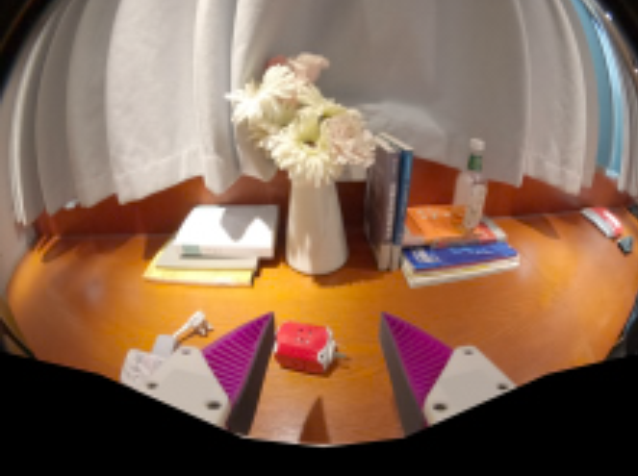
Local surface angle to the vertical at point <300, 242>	14°
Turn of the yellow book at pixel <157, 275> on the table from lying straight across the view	0°
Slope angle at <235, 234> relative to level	9°
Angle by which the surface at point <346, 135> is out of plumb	40°
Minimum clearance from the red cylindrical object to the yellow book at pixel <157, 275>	6.3 inches
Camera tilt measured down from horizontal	33°
